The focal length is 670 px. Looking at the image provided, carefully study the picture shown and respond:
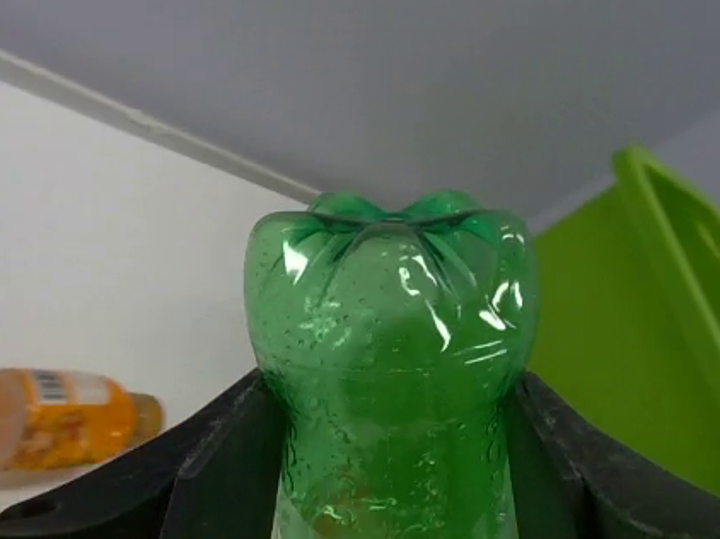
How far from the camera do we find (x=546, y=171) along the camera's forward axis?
907 millimetres

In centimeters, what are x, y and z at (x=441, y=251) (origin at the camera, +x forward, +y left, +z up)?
(12.8, -1.6, 0.3)

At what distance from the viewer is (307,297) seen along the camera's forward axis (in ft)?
0.41

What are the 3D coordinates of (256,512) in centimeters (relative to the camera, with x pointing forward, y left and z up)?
(11.8, 1.8, -4.3)

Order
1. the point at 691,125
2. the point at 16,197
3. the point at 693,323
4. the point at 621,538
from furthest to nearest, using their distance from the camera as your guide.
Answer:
the point at 691,125 → the point at 16,197 → the point at 693,323 → the point at 621,538

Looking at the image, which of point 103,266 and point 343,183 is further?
point 343,183

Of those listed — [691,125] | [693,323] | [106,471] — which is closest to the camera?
[106,471]

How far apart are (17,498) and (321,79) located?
0.48 meters

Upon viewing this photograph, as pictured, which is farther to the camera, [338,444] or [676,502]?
[338,444]

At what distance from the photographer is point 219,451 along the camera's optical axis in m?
0.10

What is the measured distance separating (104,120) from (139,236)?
0.13 meters

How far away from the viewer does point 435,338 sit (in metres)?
0.12

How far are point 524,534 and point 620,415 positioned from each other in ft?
1.32

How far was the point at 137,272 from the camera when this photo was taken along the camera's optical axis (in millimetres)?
600

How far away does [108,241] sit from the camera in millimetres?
594

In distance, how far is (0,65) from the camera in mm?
618

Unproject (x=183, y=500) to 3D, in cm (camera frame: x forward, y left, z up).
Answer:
(8.4, 2.2, -2.9)

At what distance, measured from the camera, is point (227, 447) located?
102 millimetres

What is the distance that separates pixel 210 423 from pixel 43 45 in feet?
2.06

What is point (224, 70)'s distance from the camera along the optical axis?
687 millimetres

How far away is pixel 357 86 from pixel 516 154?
25.0 cm

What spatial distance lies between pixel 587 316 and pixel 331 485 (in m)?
0.41

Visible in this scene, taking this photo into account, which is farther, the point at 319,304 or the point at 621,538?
the point at 319,304
